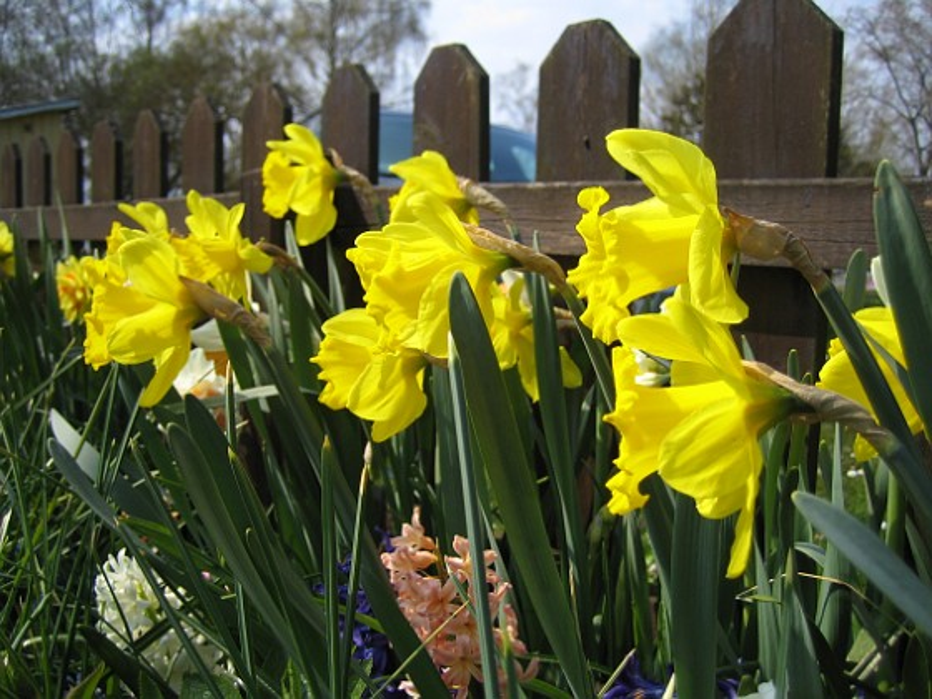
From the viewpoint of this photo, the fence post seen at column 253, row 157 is 289 cm away.
